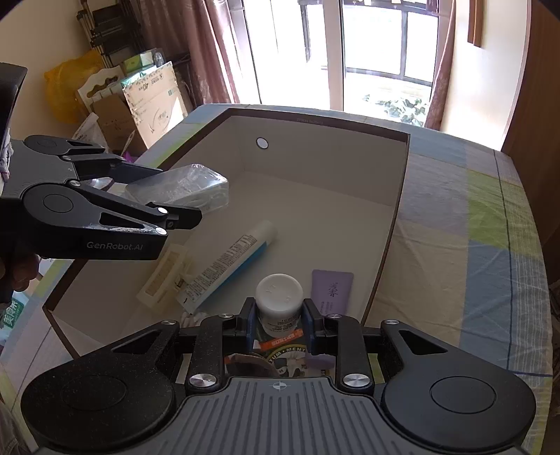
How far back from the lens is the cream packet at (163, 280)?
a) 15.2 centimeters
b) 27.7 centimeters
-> b)
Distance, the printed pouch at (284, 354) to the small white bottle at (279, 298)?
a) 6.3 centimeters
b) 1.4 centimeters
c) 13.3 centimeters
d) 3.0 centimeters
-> c)
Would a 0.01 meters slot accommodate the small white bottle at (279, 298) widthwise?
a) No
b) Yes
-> a)
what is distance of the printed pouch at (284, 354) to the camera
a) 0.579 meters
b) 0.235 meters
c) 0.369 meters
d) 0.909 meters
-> b)
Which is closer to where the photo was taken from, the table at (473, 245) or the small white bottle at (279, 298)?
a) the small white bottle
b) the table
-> a)
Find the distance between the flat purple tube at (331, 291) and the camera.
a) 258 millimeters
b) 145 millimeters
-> a)
